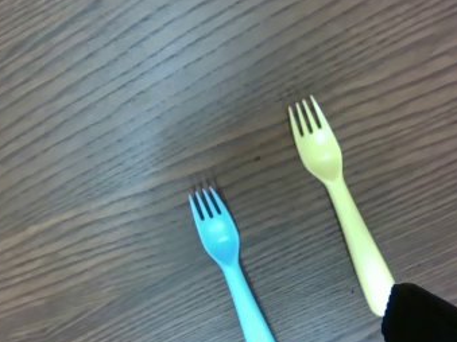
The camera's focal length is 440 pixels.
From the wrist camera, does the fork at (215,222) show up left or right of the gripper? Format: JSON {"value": "right"}
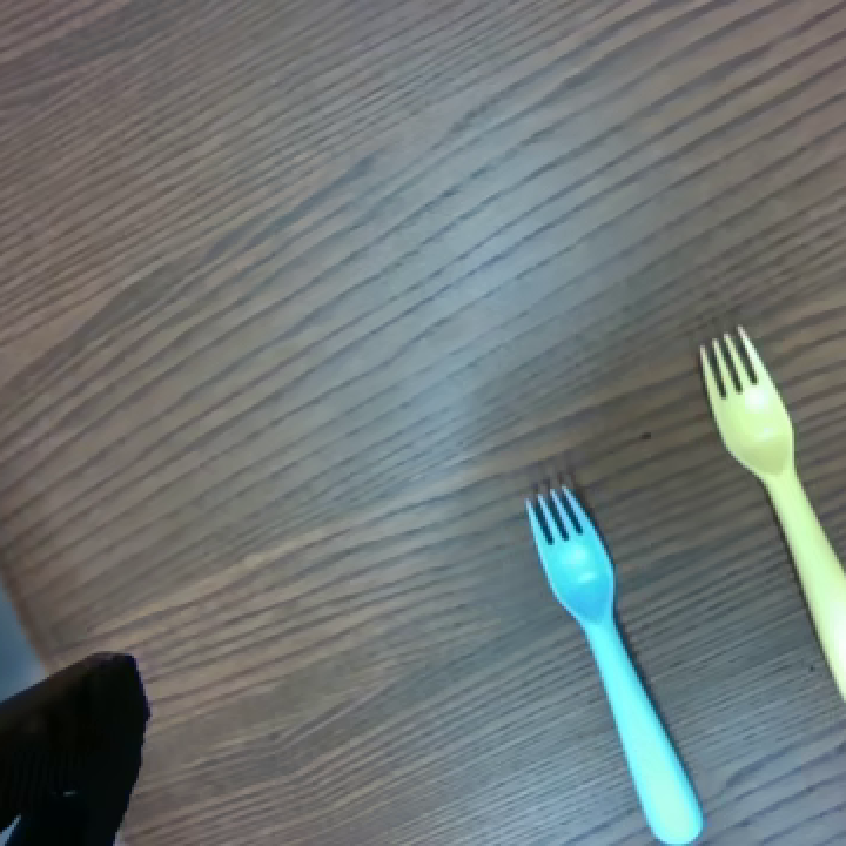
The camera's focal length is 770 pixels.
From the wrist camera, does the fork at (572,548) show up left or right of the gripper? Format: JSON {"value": "right"}
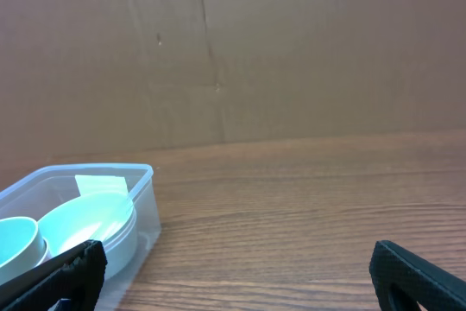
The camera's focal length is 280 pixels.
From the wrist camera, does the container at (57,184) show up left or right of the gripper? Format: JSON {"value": "left"}
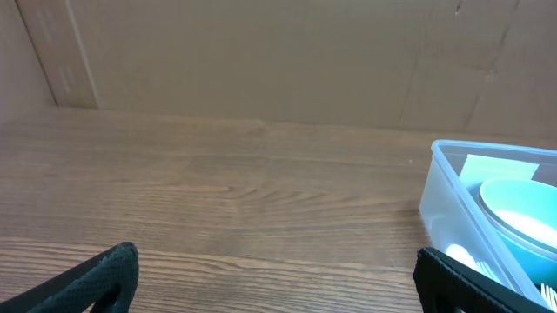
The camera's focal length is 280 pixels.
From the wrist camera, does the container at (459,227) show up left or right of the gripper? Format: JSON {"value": "right"}
